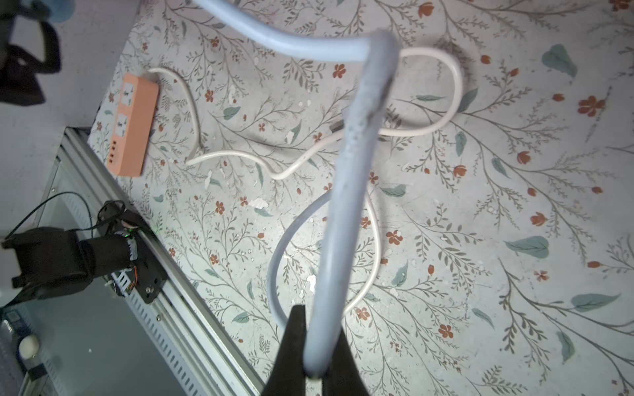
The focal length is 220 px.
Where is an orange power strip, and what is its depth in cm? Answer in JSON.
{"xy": [139, 91], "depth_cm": 35.9}
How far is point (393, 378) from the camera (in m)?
0.26
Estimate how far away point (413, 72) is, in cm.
24.7
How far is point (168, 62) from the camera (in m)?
0.38
